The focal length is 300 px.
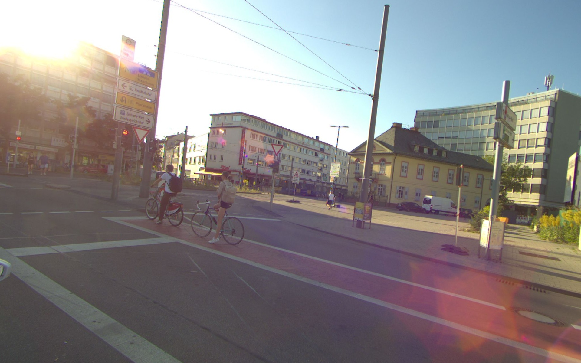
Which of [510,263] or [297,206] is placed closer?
[510,263]

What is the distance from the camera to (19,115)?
38.4 metres

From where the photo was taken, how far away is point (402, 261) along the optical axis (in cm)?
845

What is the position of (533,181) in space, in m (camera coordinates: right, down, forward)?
(52.29, -1.61, 64.56)

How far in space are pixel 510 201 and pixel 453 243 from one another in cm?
5734

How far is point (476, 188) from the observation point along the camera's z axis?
56908 millimetres

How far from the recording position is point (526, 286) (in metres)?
7.49

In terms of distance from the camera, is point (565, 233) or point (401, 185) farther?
point (401, 185)

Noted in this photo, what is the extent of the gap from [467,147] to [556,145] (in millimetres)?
17868

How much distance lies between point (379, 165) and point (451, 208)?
44.5 ft

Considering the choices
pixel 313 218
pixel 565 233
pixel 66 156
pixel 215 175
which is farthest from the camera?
pixel 215 175

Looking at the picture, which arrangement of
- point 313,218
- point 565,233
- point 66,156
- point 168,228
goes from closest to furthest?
point 168,228 < point 313,218 < point 565,233 < point 66,156

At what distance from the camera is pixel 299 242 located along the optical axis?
9271 millimetres

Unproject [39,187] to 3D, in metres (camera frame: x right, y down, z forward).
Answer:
(-12.64, -0.10, 14.97)

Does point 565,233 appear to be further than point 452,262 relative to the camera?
Yes

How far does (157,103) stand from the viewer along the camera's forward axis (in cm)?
1659

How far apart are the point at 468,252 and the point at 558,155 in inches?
2938

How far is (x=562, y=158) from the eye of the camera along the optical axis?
64.8 m

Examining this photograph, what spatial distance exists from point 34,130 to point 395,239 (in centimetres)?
5310

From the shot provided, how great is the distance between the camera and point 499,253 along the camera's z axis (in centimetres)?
1141

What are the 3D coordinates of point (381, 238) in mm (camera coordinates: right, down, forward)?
(3649, 1908, 12134)

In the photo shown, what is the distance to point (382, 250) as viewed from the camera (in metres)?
9.87

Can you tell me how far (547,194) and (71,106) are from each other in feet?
291
